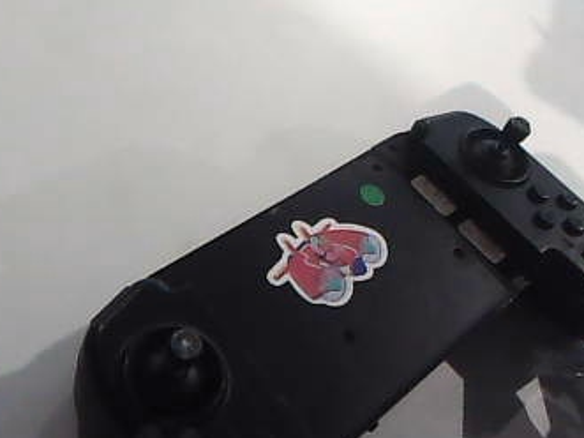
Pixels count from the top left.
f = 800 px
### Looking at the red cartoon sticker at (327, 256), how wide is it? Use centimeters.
3.5 cm

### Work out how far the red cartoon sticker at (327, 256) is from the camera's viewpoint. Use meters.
0.296 m

